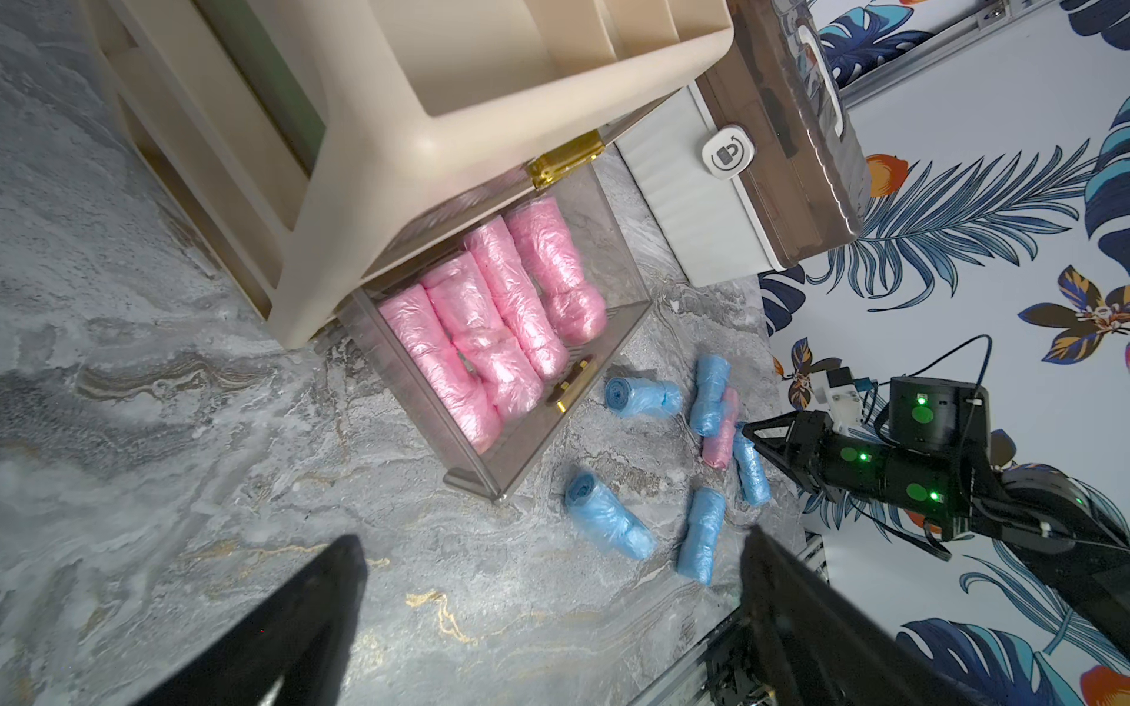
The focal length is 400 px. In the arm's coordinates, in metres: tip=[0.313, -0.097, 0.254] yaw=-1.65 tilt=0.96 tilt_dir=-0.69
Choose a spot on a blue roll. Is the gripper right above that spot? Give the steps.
Blue roll: at (610, 525)
Going straight down, the gripper lands at: (340, 487)
Gap right in the image ≈ 0.233 m
Gap up in the image ≈ -0.044 m
Image right, in the arm's axes = (cos(yaw), sin(yaw)) = (cos(-1.65), sin(-1.65)) = (-0.079, -0.997)
Image up, in the arm's axes = (-sin(yaw), cos(yaw)) = (0.997, -0.079)
Move = gap right * image right + gap up * image up = 0.233 * (-0.079, -0.997) + (-0.044) * (0.997, -0.079) = (-0.062, -0.229) m
Target = tip + move = (0.313, -0.097) + (-0.062, -0.229) = (0.251, -0.326) m
Distance to move = sqrt((-0.062)^2 + (-0.229)^2) = 0.237 m
Lined up (within 0.02 m)? 0.237 >= 0.02, so no
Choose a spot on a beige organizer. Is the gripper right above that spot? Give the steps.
Beige organizer: at (335, 130)
Going straight down, the gripper lands at: (340, 487)
Gap right in the image ≈ -0.058 m
Gap up in the image ≈ 0.086 m
Image right, in the arm's axes = (cos(yaw), sin(yaw)) = (cos(-1.65), sin(-1.65)) = (-0.079, -0.997)
Image up, in the arm's axes = (-sin(yaw), cos(yaw)) = (0.997, -0.079)
Move = gap right * image right + gap up * image up = -0.058 * (-0.079, -0.997) + 0.086 * (0.997, -0.079) = (0.090, 0.051) m
Target = tip + move = (0.313, -0.097) + (0.090, 0.051) = (0.403, -0.046) m
Distance to move = sqrt(0.090^2 + 0.051^2) = 0.103 m
Lined up (within 0.02 m)? 0.103 >= 0.02, so no
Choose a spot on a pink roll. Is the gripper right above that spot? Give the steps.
Pink roll: at (409, 315)
Going straight down, the gripper lands at: (340, 487)
Gap right in the image ≈ 0.001 m
Gap up in the image ≈ 0.090 m
Image right, in the arm's axes = (cos(yaw), sin(yaw)) = (cos(-1.65), sin(-1.65)) = (-0.079, -0.997)
Image up, in the arm's axes = (-sin(yaw), cos(yaw)) = (0.997, -0.079)
Move = gap right * image right + gap up * image up = 0.001 * (-0.079, -0.997) + 0.090 * (0.997, -0.079) = (0.090, -0.008) m
Target = tip + move = (0.313, -0.097) + (0.090, -0.008) = (0.403, -0.105) m
Distance to move = sqrt(0.090^2 + (-0.008)^2) = 0.090 m
Lined up (within 0.02 m)? 0.090 >= 0.02, so no
